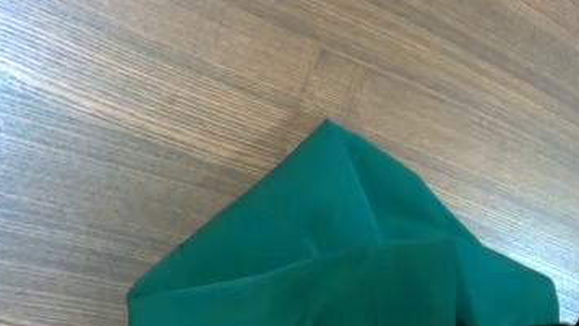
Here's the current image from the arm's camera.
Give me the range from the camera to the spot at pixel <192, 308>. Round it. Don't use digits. thirty-one centimetres
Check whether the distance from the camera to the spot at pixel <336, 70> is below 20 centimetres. no
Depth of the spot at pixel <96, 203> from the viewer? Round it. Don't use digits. thirty-three centimetres
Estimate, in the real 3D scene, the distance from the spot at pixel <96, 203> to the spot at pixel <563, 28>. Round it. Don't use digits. thirty-nine centimetres
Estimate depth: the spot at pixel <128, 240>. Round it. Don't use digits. thirty-three centimetres
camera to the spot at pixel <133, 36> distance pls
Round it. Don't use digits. thirty-four centimetres
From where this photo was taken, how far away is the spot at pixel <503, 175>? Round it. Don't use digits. forty-one centimetres
